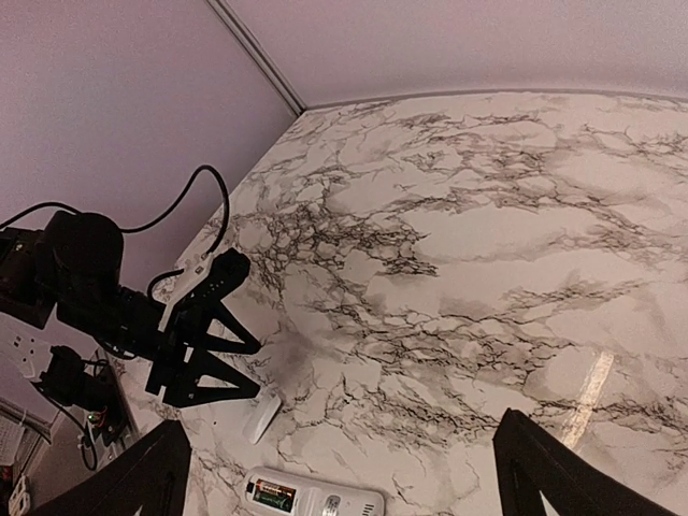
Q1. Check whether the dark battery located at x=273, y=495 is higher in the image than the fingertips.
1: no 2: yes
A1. 1

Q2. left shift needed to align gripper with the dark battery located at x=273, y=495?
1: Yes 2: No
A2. 1

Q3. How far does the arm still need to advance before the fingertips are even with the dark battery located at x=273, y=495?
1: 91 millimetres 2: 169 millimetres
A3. 1

